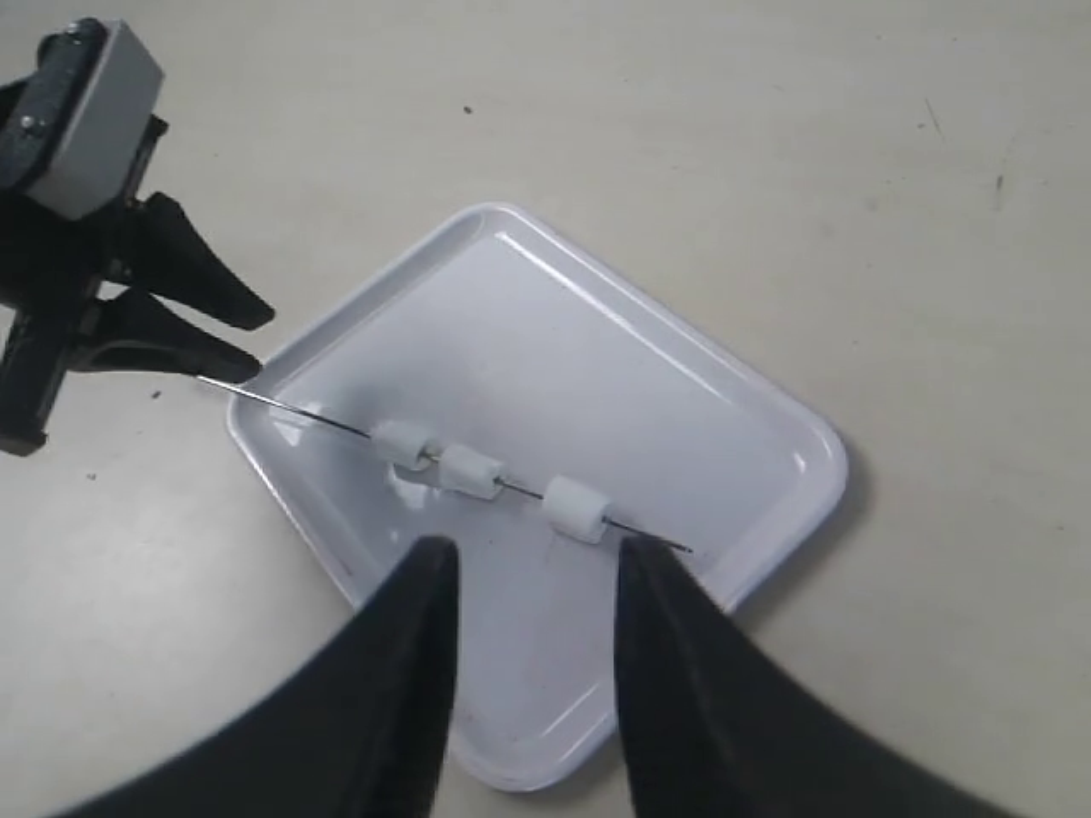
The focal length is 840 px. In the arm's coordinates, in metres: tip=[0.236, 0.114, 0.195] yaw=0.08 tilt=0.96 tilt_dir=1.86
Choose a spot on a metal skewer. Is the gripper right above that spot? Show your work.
Metal skewer: pixel (513, 486)
Going straight down, the gripper lands at: (702, 789)
Gap right in the picture ~ -0.069 m
Gap up in the picture ~ 0.119 m
Picture right, in the arm's axes = (cos(yaw), sin(yaw)) = (cos(0.08), sin(0.08)) = (0.997, 0.080)
Picture up, in the arm's axes = (-sin(yaw), cos(yaw)) = (-0.080, 0.997)
Move = gap right * picture right + gap up * picture up = -0.069 * (0.997, 0.080) + 0.119 * (-0.080, 0.997) = (-0.078, 0.113) m
Target = tip + move = (0.236, 0.114) + (-0.078, 0.113) = (0.158, 0.227) m
Length of the move = sqrt((-0.078)**2 + 0.113**2) = 0.137 m
Lined up (within 0.02 m)? 0.137 >= 0.02, so no
